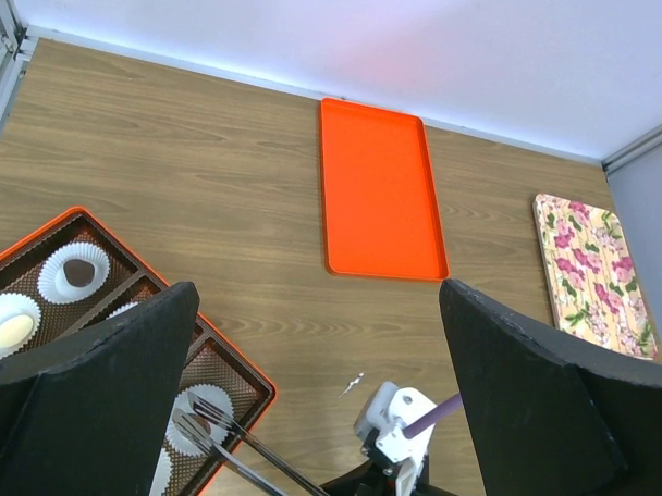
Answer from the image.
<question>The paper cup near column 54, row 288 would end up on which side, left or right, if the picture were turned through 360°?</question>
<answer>left</answer>
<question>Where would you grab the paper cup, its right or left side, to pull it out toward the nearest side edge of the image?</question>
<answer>left</answer>
